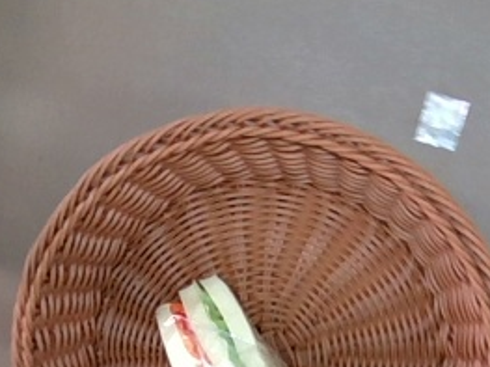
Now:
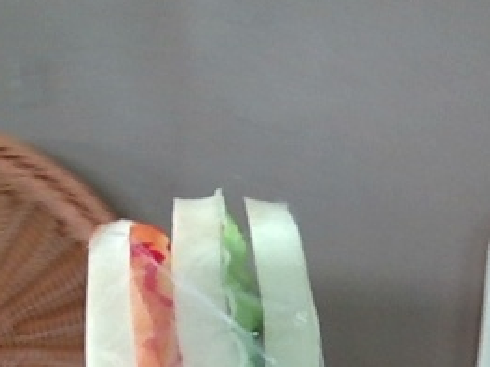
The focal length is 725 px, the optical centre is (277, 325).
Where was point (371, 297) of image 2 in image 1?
out of view
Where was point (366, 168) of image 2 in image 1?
out of view
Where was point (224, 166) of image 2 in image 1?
out of view
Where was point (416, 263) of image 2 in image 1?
out of view
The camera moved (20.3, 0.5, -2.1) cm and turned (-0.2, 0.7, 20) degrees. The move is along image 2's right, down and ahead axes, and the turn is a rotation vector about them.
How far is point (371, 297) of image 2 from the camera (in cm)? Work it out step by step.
Same point in image 1: out of view, so can't triangulate
Estimated depth ~ 47.9 cm
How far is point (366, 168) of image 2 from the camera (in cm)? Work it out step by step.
Same point in image 1: out of view, so can't triangulate
Estimated depth ~ 46.2 cm
